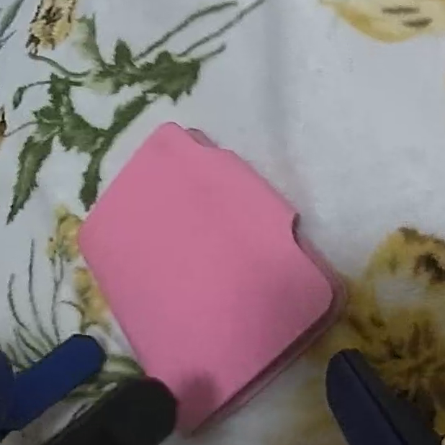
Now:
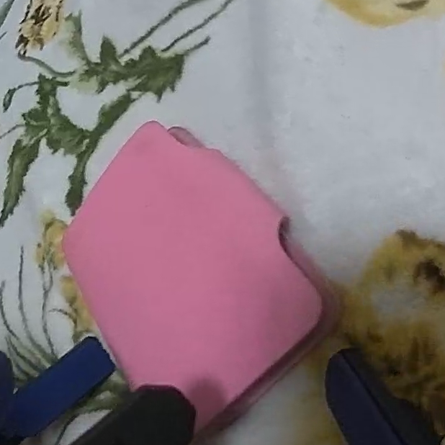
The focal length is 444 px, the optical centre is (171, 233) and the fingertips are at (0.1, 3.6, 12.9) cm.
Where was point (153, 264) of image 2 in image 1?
[170, 257]
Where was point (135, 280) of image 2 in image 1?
[152, 271]
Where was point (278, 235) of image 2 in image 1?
[290, 230]
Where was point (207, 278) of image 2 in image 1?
[222, 270]
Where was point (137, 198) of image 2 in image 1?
[156, 194]
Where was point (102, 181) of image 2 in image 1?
[118, 178]
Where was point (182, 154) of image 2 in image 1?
[199, 154]
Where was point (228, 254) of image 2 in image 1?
[242, 249]
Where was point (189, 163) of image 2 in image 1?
[205, 162]
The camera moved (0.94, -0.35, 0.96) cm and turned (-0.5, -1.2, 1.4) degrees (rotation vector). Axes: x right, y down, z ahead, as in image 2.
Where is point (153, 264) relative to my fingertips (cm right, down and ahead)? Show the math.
In image 1: (170, 257)
Lens distortion: small
Without the rotation = (170, 257) rotated by (0.5, 1.2, -1.4) degrees = (180, 253)
Parallax in x = 180 - 153 = 27 px
Pixels from centre = 180 - 171 = 9 px
Depth = (focal length · move right - pixels from centre · move ahead) / parallax = (444 · 0.94 - 9 · 0.96) / 27 = (417.36 - 8.64) / 27 = 408.72 / 27 = 15.1 cm
Right of the camera = (x - centre x) · depth / focal length = (153 - 171) · 15.1 / 444 = -0.6 cm
Down from the camera = (y - centre y) · depth / focal length = (264 - 233) · 15.1 / 444 = 1.1 cm
Offset = (right, down, depth) - fingertips = (-0.6, 1.1, 15.1) - (0.1, 3.6, 12.9) = (-0.7, -2.5, 2.2) cm
Between the fingers? no
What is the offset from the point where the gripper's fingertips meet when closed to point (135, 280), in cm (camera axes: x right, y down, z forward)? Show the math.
In image 1: (152, 271)
Lens distortion: small
Without the rotation = (152, 271) rotated by (0.5, 1.2, -1.4) degrees = (162, 267)
Parallax in x = 162 - 135 = 27 px
Pixels from centre = 162 - 171 = -9 px
Depth = (focal length · move right - pixels from centre · move ahead) / parallax = (444 · 0.94 - (-9) · 0.96) / 27 = (417.36 - (-8.64)) / 27 = 426 / 27 = 15.8 cm
Right of the camera = (x - centre x) · depth / focal length = (135 - 171) · 15.8 / 444 = -1.3 cm
Down from the camera = (y - centre y) · depth / focal length = (280 - 233) · 15.8 / 444 = 1.7 cm
Offset = (right, down, depth) - fingertips = (-1.3, 1.7, 15.8) - (0.1, 3.6, 12.9) = (-1.4, -1.9, 2.9) cm
Between the fingers? no
